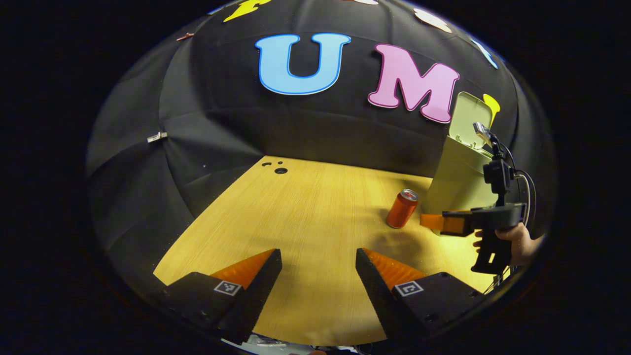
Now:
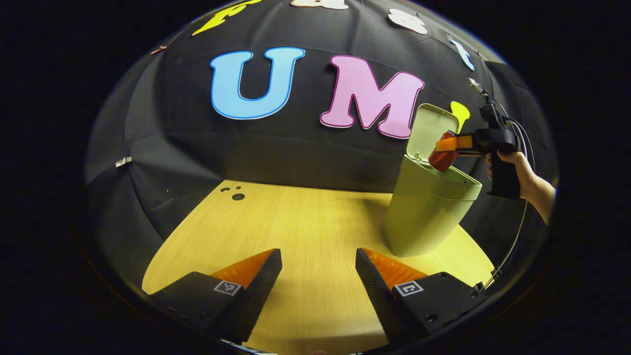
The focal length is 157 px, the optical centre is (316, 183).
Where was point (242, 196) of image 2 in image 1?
[284, 170]
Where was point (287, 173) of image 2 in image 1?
[332, 150]
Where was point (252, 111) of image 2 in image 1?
[302, 87]
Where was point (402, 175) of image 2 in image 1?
[442, 158]
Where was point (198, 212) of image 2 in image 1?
[239, 185]
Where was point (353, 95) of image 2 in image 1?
[398, 79]
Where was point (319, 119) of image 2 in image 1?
[367, 98]
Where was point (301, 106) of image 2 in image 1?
[350, 86]
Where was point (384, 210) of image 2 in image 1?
[424, 192]
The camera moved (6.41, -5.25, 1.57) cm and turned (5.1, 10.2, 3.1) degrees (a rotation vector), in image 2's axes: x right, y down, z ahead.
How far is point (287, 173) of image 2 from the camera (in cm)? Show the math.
Match in image 1: (332, 150)
Lens distortion: small
Without the rotation = (332, 150) rotated by (-5.1, -10.2, -3.1) degrees = (303, 164)
Parallax in x = 303 − 287 = 16 px
Pixels from centre = 303 − 316 = -13 px
Depth = (focal length × move right − pixels from centre × move ahead) ÷ parallax = (157 × 6.41 − (-13) × 1.57) ÷ 16 = (1006.37 − (-20.41)) ÷ 16 = 1026.78 ÷ 16 = 64.2 cm
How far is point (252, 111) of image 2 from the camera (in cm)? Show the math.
Match in image 1: (302, 87)
Lens distortion: too large to triangulate
Depth ≈ 45.0 cm
